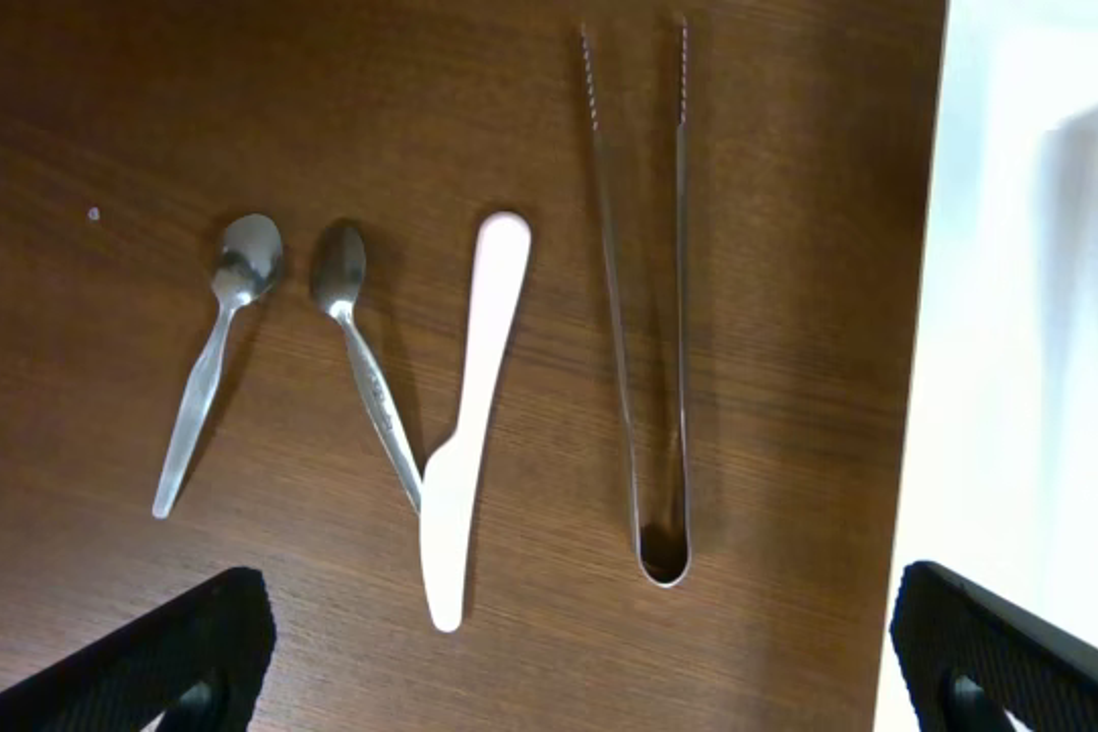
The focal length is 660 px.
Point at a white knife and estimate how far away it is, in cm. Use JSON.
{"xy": [452, 468], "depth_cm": 27.7}
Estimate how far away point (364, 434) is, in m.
0.281
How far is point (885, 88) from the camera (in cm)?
27.1
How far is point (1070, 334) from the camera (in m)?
0.257
